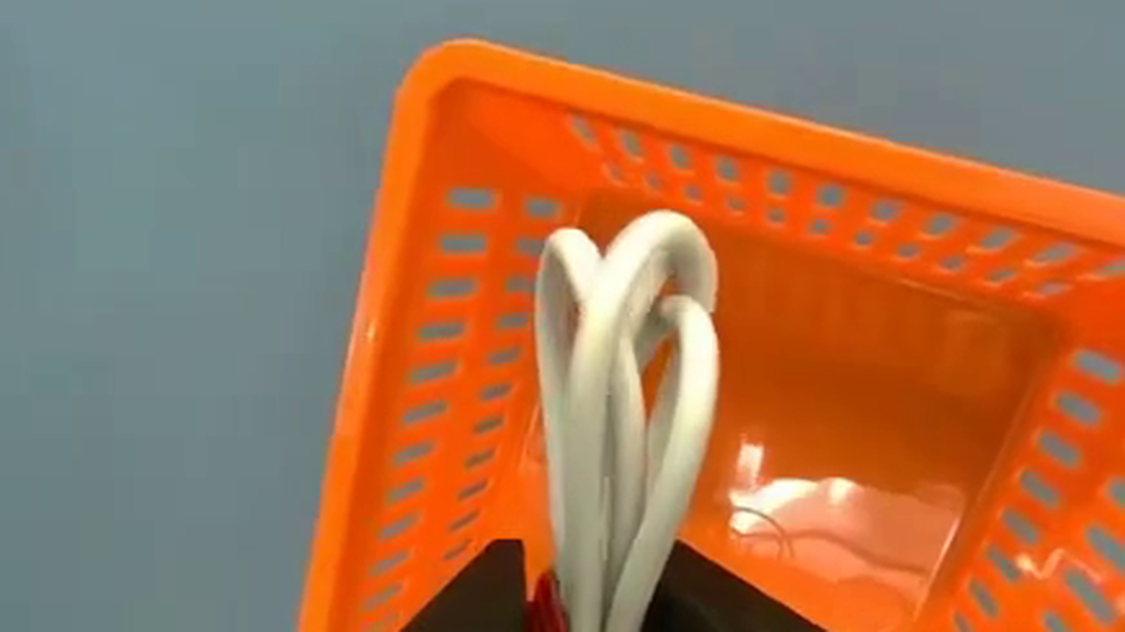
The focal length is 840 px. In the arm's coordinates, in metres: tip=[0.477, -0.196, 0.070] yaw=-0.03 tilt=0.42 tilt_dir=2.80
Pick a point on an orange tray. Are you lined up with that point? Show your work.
Orange tray: pixel (1038, 357)
Spot straight below the gripper: (602, 586)
Error right in the image ~ 0.056 m
Error up in the image ~ 0.026 m
Image right, in the arm's axes = (cos(yaw), sin(yaw)) = (cos(-0.03), sin(-0.03)) = (1.000, -0.030)
Image up, in the arm's axes = (-sin(yaw), cos(yaw)) = (0.030, 1.000)
Move = error right * image right + error up * image up = 0.056 * (1.000, -0.030) + 0.026 * (0.030, 1.000) = (0.057, 0.024) m
New position = tip + move = (0.477, -0.196) + (0.057, 0.024) = (0.534, -0.172) m
Length of the move = sqrt(0.057**2 + 0.024**2) = 0.062 m
Lined up (within 0.02 m)? 0.062 >= 0.02, so no
